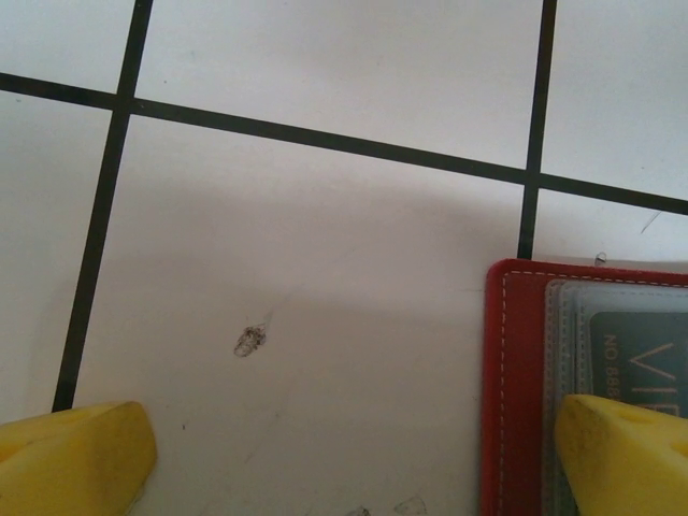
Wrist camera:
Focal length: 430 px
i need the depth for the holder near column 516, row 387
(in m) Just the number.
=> 0.098
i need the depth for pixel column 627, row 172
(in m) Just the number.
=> 0.110
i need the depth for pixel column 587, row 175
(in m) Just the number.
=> 0.108
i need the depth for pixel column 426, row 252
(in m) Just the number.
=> 0.102
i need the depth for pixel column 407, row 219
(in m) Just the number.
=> 0.102
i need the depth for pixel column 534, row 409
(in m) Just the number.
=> 0.097
